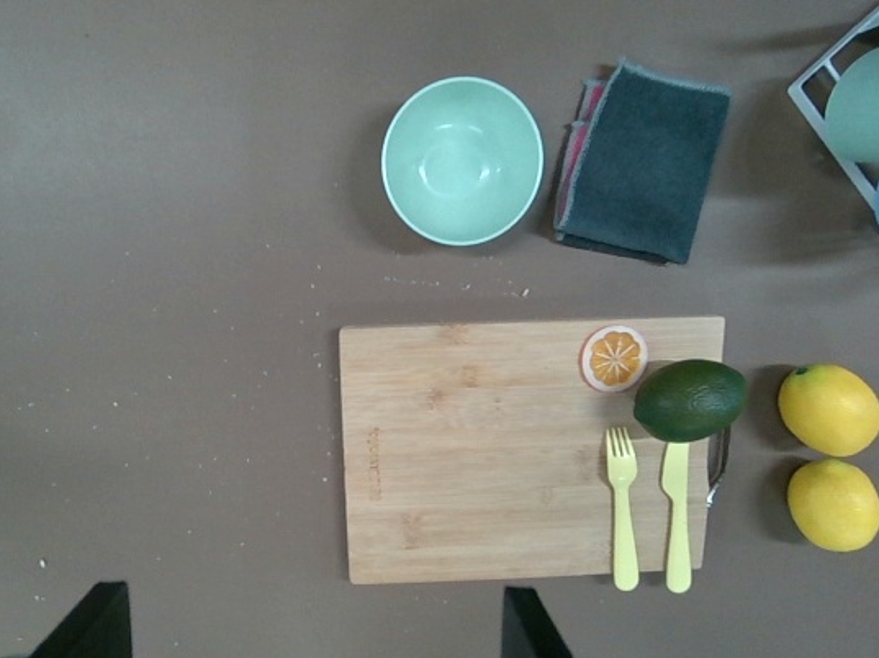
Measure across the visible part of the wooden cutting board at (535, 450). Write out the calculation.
Actual span ≈ 23.6 cm
Opposite edges: (531, 323), (539, 577)
Apparent span = √((539 − 531)² + (577 − 323)²) = 254 px
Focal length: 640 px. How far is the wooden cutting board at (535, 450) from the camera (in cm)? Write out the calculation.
Depth = focal length × actual span ÷ apparent span = 640 × 23.6 ÷ 254 = 59.5 cm
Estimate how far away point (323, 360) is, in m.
0.552
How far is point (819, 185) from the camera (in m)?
0.526
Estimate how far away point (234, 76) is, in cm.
50.3
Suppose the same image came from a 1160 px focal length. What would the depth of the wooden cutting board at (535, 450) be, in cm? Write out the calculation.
Depth = focal length × actual span ÷ apparent span = 1160 × 23.6 ÷ 254 = 107.8 cm
